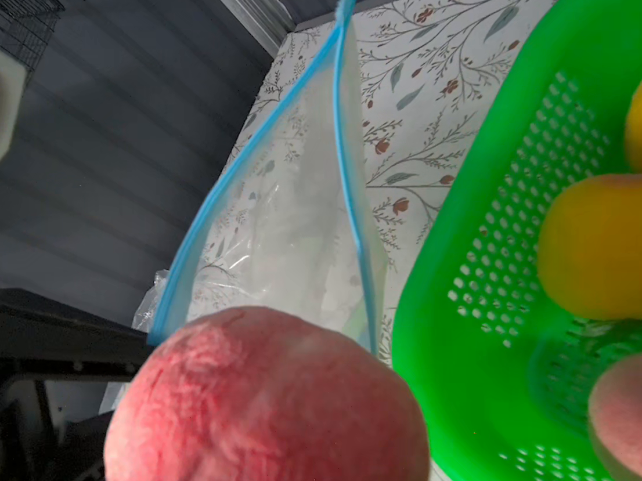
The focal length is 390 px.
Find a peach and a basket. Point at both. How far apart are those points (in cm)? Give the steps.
Peach: pixel (269, 448), depth ≈ 6.8 cm
Basket: pixel (501, 364), depth ≈ 22.2 cm
Offset across the image ≈ 13.4 cm
Depth offset = 22.2 - 6.8 = 15.4 cm
Distance = √(offset across the image² + depth offset²) = √(13.4² + 15.4²) = 20.4 cm
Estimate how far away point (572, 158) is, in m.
0.221
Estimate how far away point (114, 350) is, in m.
0.115
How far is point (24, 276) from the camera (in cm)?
53.0
